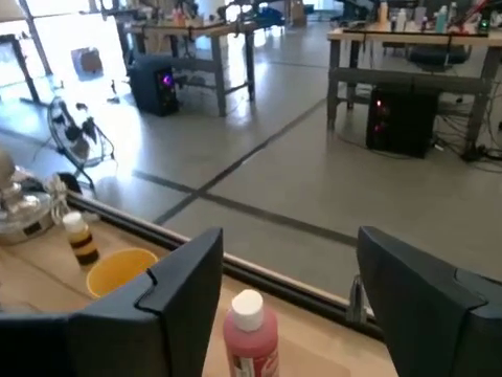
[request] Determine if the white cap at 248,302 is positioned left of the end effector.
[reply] yes
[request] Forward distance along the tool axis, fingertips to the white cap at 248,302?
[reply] About 5.5 in.
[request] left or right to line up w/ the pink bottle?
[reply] Left for the pink bottle.
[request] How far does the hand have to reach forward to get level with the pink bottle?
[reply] Still 5.1 in.
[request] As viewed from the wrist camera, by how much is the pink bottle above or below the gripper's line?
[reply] Approximately 6.0 in down.
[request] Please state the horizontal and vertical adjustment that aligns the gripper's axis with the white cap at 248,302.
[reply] Move the gripper 1.0 in left and 5.5 in down.
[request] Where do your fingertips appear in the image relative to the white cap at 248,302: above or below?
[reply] The fingertips appear above the white cap at 248,302 in the image.
